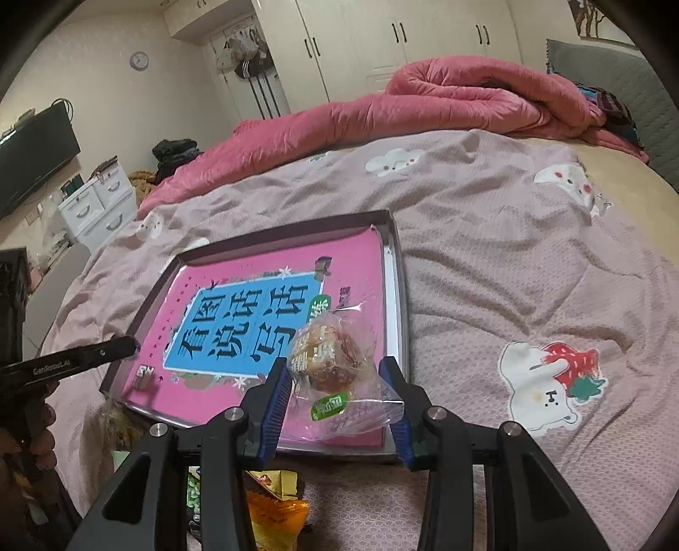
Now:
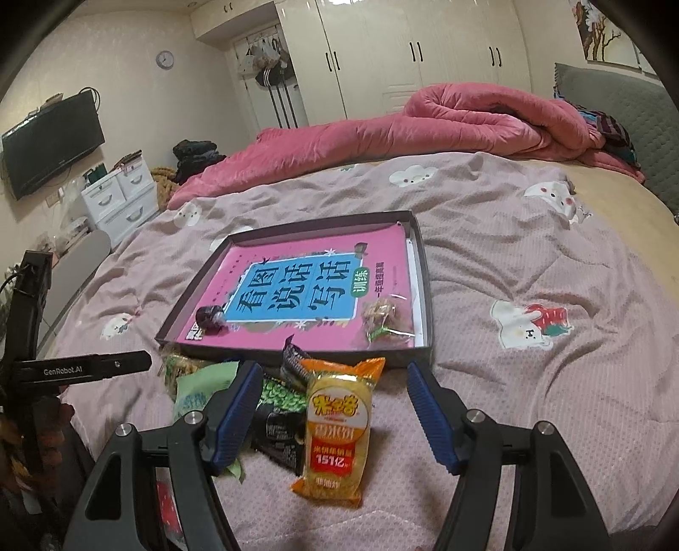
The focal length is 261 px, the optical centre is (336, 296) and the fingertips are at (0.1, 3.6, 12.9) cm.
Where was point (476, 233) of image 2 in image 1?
[478, 239]
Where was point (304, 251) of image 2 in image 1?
[256, 271]
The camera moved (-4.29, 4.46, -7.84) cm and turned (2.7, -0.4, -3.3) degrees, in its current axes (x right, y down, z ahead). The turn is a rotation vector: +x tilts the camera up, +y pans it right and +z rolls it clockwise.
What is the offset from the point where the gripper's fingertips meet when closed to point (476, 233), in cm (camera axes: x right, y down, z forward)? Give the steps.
Match in image 1: (478, 239)
Lens distortion: too large to triangulate
Depth by eye ≈ 28.5 cm
Right of the camera ≈ 17.4 cm
Down from the camera ≈ -7.9 cm
From the fingertips = (right, down, depth) - fingertips = (17.4, -7.9, 28.5) - (0.1, 3.6, 12.9) = (17.3, -11.5, 15.6) cm
If I closed now, would that point be between the fingertips? no
